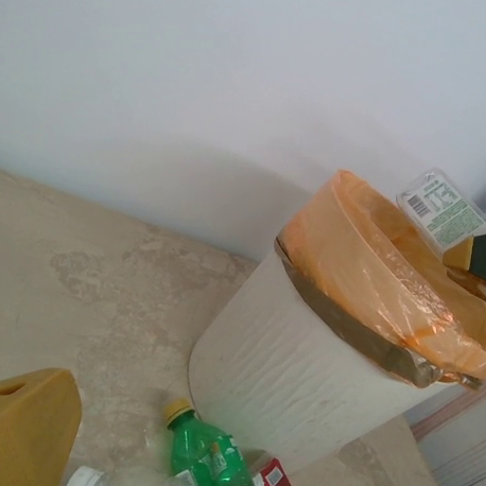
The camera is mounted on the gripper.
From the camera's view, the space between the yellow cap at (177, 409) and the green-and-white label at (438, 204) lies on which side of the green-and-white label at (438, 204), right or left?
left
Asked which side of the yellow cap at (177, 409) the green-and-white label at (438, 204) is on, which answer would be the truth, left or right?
right
